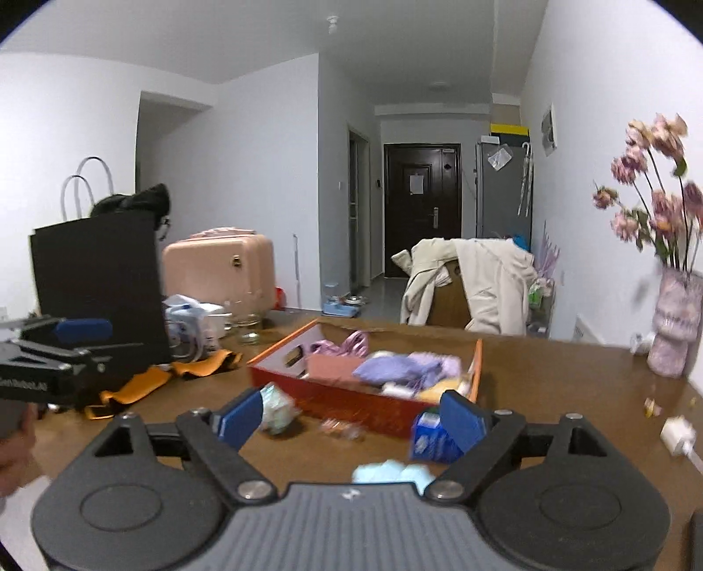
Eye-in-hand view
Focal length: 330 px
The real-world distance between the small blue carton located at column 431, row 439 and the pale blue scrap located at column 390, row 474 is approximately 7 centimetres.
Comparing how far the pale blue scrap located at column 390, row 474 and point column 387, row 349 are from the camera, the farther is point column 387, row 349.
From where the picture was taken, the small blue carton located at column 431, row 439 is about 36 centimetres away.
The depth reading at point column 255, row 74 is 265 centimetres.
